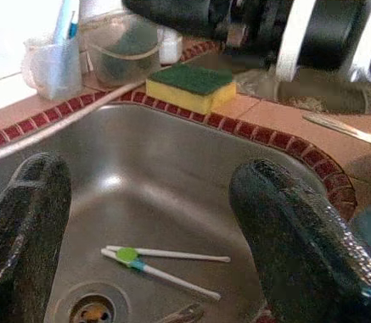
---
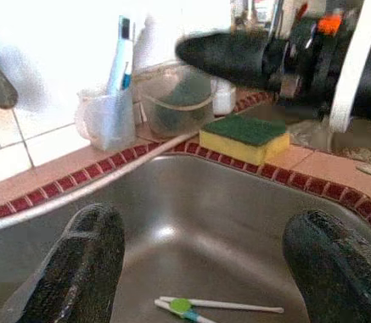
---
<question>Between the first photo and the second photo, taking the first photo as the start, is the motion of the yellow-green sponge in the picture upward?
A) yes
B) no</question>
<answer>B</answer>
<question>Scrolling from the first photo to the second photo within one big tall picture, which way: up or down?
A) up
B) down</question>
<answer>A</answer>
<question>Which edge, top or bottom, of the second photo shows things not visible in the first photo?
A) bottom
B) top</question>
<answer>B</answer>
